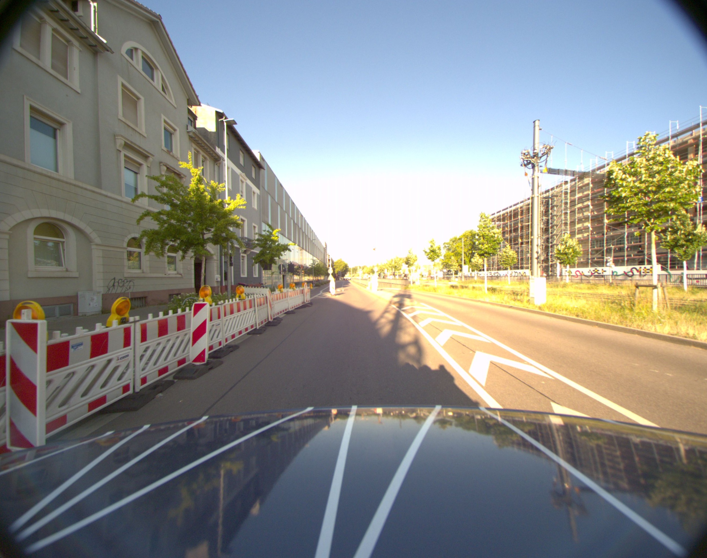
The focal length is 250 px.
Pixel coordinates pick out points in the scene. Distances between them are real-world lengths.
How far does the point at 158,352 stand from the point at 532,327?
364 inches

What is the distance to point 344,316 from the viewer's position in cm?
1076

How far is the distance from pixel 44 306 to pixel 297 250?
1769 inches

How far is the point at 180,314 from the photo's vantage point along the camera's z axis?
995 centimetres

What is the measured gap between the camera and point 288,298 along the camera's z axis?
11.6 m

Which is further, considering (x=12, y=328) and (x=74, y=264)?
(x=74, y=264)

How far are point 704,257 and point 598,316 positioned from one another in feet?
145

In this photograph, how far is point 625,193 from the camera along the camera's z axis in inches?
319

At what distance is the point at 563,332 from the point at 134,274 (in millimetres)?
17666

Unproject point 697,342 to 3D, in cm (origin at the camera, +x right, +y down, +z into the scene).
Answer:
(701, 123, 509)

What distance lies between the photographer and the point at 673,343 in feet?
17.2

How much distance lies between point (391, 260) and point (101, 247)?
168ft

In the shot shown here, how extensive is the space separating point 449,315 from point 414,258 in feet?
92.4

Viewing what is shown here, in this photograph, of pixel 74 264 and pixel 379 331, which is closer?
pixel 379 331

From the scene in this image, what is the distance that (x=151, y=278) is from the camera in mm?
13103

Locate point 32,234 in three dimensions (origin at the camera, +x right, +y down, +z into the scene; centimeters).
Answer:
(-1080, -159, 832)

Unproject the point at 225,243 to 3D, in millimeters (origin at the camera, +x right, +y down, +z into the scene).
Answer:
(-6246, -1823, 12012)

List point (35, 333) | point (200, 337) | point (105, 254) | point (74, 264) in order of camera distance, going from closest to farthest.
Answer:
point (200, 337) → point (35, 333) → point (74, 264) → point (105, 254)

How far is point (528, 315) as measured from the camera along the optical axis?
9610mm

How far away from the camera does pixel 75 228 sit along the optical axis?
9.49 metres

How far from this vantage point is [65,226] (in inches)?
363

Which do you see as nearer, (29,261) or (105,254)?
(29,261)

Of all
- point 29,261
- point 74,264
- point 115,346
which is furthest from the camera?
point 74,264
